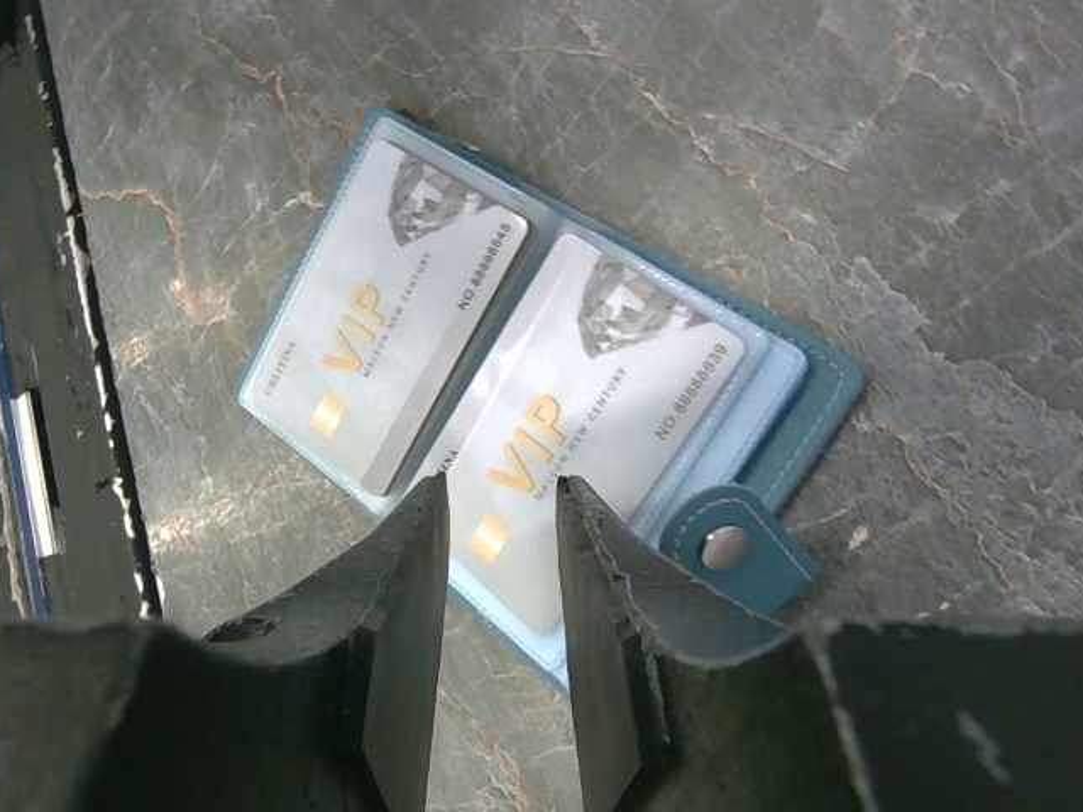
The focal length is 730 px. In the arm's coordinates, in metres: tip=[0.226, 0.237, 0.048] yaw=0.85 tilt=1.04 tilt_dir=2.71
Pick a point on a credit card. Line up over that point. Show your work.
Credit card: pixel (420, 241)
Where the gripper would land: (576, 486)
Error right in the image ≈ -0.038 m
Error up in the image ≈ 0.065 m
Image right, in the arm's axes = (cos(yaw), sin(yaw)) = (cos(0.85), sin(0.85)) = (0.660, 0.751)
Image up, in the arm's axes = (-sin(yaw), cos(yaw)) = (-0.751, 0.660)
Move = error right × image right + error up × image up = -0.038 × (0.660, 0.751) + 0.065 × (-0.751, 0.660) = (-0.074, 0.014) m
Target = tip + move = (0.226, 0.237) + (-0.074, 0.014) = (0.152, 0.251) m
Distance to move = √((-0.074)² + 0.014²) = 0.075 m
Lined up before moving (within 0.02 m)? 0.075 ≥ 0.02, so no
